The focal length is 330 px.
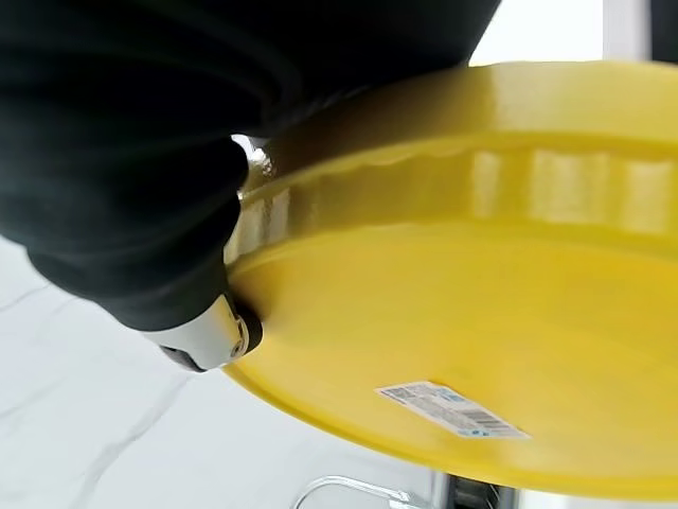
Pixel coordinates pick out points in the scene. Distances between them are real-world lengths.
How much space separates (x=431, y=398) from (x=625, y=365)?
7.1 centimetres

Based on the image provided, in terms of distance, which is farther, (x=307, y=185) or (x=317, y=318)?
(x=317, y=318)

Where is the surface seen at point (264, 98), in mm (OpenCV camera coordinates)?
(-11, -33, 63)

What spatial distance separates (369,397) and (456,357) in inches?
2.38

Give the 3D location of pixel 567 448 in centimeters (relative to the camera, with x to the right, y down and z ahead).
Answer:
(11.5, 8.4, 15.8)

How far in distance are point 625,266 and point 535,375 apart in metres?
0.061

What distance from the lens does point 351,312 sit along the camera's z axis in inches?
4.31

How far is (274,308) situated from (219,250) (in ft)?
0.165

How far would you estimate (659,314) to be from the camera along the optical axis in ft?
0.259

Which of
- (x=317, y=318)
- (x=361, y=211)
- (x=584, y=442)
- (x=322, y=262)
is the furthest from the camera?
(x=584, y=442)

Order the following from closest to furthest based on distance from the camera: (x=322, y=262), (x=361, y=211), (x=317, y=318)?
(x=361, y=211) → (x=322, y=262) → (x=317, y=318)

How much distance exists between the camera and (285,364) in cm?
15.5

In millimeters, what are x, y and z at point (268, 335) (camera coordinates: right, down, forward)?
(-22, 26, 136)

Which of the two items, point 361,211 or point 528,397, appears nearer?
point 361,211

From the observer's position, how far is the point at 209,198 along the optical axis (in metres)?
0.060

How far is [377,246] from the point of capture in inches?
3.23

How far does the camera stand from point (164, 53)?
4.4 centimetres

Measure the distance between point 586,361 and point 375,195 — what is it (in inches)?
3.61

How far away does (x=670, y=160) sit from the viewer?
4.7 cm

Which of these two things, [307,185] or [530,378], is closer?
[307,185]

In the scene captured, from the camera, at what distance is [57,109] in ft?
0.132

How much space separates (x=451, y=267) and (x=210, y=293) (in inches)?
2.33

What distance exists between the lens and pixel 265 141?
8.7 centimetres
